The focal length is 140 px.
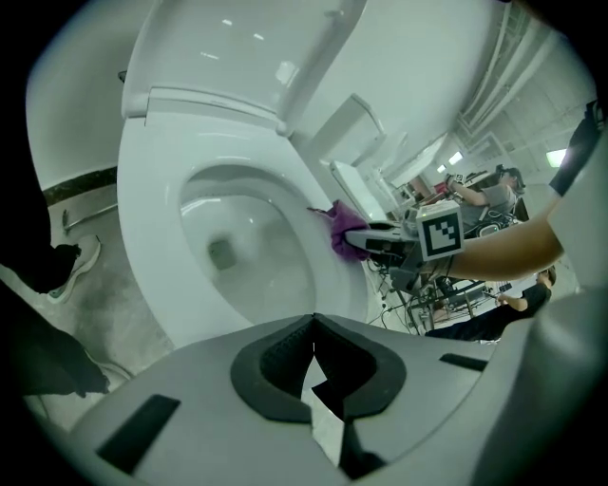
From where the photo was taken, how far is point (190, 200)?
0.270 metres

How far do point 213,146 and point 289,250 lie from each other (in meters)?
0.304

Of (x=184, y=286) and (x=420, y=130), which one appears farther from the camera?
(x=420, y=130)

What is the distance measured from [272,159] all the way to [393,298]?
1.540 meters

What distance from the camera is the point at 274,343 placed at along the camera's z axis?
6.4 cm

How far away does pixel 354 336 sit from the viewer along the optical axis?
2.72 inches

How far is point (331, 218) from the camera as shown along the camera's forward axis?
0.270 metres

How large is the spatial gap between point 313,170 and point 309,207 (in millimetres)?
485

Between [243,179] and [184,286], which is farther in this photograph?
[243,179]

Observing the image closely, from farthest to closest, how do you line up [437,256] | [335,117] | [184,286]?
1. [335,117]
2. [437,256]
3. [184,286]

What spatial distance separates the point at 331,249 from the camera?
11.76 inches

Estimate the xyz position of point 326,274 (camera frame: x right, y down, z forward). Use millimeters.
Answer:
(40, 73, 317)

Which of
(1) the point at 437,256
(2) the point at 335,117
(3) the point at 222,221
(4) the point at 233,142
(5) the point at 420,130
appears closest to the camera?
(1) the point at 437,256

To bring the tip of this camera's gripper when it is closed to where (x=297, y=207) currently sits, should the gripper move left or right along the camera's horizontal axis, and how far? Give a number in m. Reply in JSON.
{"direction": "left", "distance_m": 0.033}

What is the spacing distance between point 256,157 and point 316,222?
0.188m

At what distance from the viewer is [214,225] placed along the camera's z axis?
360 millimetres

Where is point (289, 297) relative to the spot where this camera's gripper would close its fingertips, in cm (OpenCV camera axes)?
(-6.0, 9.6, 26.2)

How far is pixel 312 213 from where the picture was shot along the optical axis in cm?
31.3

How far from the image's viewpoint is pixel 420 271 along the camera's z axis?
0.179 metres

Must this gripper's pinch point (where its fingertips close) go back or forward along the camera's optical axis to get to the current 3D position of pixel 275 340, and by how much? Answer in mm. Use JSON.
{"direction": "back", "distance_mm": 43}

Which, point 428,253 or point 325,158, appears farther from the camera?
point 325,158

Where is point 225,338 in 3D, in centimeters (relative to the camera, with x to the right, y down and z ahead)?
(-4.7, 5.4, 6.6)

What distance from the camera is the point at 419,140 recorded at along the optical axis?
1.580 meters

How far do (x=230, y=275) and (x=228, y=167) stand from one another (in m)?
0.299

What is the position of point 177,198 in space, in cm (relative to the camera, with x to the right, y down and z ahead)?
(-15.5, -5.2, 13.2)

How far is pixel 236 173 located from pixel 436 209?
35.6cm

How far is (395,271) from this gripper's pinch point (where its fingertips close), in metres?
0.180
